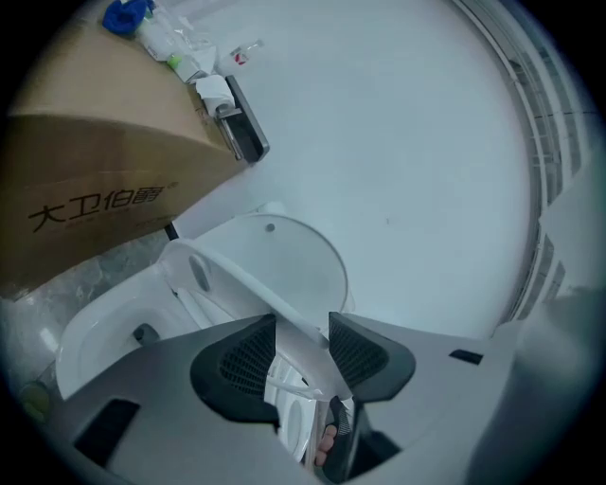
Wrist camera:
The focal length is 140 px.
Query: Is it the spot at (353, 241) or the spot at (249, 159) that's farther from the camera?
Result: spot at (353, 241)
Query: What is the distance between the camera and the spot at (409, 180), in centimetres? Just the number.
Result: 45.9
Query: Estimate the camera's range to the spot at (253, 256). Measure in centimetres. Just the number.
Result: 27.2
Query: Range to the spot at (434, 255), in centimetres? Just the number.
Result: 54.4
